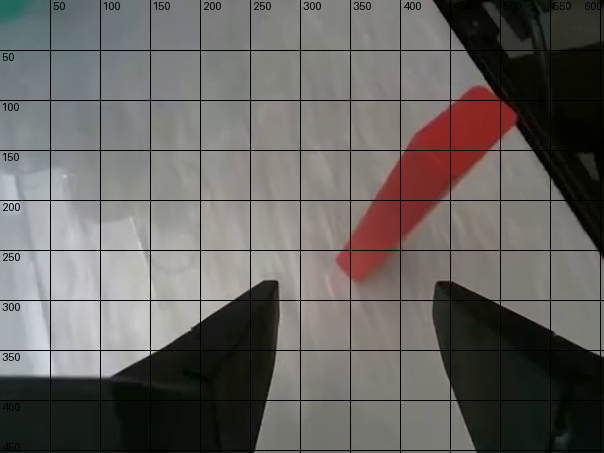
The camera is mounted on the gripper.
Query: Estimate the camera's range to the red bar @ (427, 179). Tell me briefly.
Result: Maybe 0.10 m.
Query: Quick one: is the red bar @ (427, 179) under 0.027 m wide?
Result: yes
